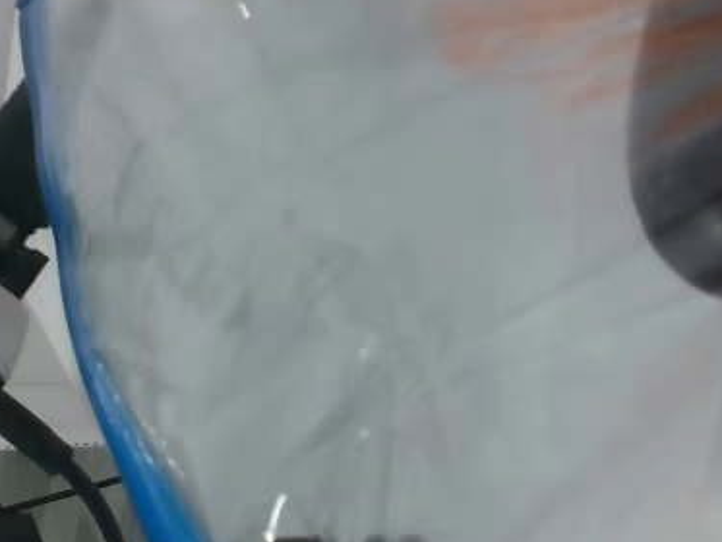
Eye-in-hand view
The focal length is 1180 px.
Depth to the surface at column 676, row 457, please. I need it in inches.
Roughly 11.2 inches.
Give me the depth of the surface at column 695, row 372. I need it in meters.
Roughly 0.283 meters.
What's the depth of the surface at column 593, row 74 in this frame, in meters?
Roughly 0.317 meters from the viewpoint.
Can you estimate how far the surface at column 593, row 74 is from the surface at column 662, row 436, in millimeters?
~97 millimeters
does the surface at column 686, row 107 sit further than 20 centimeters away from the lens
yes
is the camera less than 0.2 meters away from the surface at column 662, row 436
no
